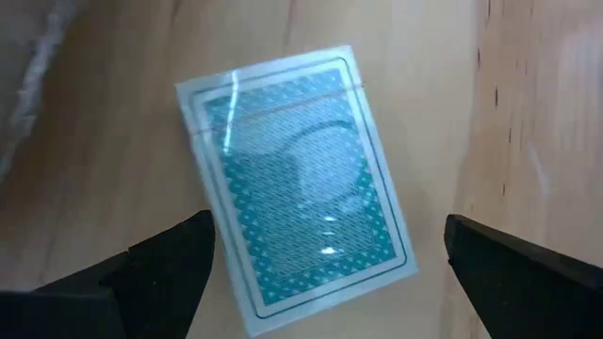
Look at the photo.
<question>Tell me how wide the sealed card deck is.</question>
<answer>about 2.5 in</answer>
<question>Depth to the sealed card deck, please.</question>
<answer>about 4.1 in</answer>
